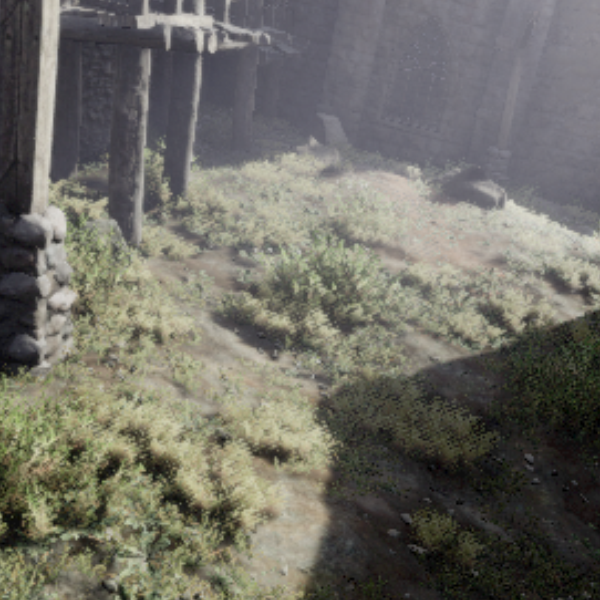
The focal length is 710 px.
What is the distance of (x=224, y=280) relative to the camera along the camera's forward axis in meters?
9.65

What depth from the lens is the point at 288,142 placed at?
1767cm

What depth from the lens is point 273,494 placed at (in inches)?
181

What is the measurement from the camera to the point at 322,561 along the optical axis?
4.22 m

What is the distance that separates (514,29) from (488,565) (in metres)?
18.8

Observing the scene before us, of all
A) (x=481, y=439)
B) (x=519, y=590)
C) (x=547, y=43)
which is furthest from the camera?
(x=547, y=43)

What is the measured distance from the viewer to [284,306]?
29.0ft

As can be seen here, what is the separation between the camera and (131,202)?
961cm

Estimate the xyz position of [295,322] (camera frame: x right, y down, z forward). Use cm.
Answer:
(-5, 28, 862)

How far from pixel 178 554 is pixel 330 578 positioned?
0.91 metres

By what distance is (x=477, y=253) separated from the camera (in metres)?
12.2

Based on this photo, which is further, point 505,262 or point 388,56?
point 388,56

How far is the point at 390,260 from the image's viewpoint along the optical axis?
37.5ft

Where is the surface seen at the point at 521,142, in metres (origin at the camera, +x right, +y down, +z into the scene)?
(6.73, -4.74, 21.55)

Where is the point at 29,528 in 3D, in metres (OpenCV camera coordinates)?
(-1.44, 1.22, 3.77)

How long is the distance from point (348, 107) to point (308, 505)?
59.6 feet

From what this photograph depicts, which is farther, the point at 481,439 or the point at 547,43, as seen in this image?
the point at 547,43

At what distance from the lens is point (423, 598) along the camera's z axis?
4.27 m

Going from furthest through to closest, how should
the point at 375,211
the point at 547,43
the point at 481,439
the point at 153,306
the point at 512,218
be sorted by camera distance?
the point at 547,43 → the point at 512,218 → the point at 375,211 → the point at 153,306 → the point at 481,439

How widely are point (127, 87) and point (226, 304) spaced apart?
3145 millimetres

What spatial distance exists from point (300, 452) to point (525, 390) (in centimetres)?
348

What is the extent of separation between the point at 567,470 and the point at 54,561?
516 centimetres

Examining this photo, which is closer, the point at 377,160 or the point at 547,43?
the point at 377,160
